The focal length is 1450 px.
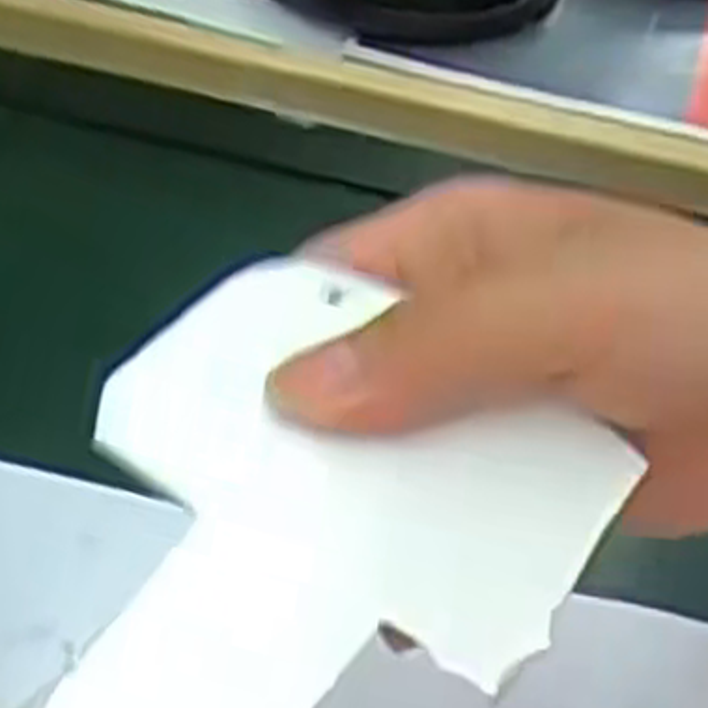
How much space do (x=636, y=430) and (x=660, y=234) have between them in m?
0.038

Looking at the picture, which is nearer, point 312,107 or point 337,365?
point 337,365

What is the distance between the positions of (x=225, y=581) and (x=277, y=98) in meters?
0.333

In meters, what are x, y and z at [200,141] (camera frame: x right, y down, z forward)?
(-0.058, -0.081, 0.551)

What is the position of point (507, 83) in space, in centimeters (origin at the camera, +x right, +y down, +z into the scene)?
(5.7, -10.2, 55.0)

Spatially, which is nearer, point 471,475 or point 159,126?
point 471,475

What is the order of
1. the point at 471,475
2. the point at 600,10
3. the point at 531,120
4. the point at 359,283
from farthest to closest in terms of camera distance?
the point at 600,10 > the point at 531,120 > the point at 359,283 > the point at 471,475

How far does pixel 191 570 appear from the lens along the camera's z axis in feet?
0.759

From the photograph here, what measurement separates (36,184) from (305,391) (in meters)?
0.320

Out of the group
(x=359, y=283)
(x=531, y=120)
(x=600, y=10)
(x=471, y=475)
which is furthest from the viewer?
(x=600, y=10)

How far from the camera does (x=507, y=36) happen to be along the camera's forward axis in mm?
576

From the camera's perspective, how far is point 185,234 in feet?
1.818

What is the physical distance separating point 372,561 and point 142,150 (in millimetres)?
338

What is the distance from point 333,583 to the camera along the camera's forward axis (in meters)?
0.236

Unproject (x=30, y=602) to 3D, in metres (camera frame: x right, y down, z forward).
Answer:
(-0.089, 0.069, 0.396)

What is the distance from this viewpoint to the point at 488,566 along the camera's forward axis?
0.243 meters

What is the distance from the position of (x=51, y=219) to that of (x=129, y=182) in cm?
3.6

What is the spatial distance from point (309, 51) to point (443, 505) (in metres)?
0.336

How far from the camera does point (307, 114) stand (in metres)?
0.540

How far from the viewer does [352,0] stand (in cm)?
55.5

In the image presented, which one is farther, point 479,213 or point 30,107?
point 30,107

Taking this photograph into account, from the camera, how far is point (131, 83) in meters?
0.542

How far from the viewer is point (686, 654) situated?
16.32 inches
